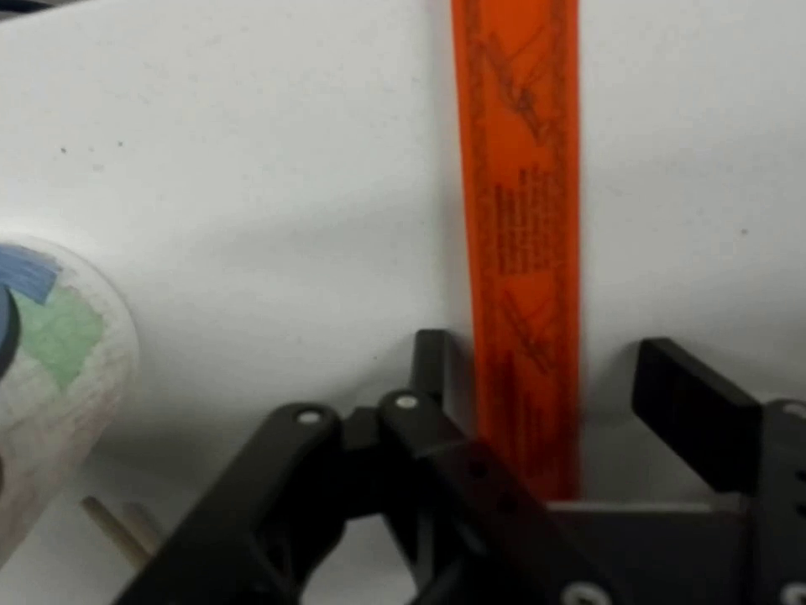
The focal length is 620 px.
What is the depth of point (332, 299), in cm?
15.9
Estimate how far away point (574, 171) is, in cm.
14.2
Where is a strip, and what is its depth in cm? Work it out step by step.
Position in the image: (525, 218)
Opposite edges: (468, 251), (580, 249)
Span in pixels = √((580 − 468)² + (251 − 249)²) = 112 px
Physical span ≈ 2.7 cm
Depth = focal length × physical span / span in pixels = 620 × 2.7 / 112 = 14.9 cm
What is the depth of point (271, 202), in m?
0.150
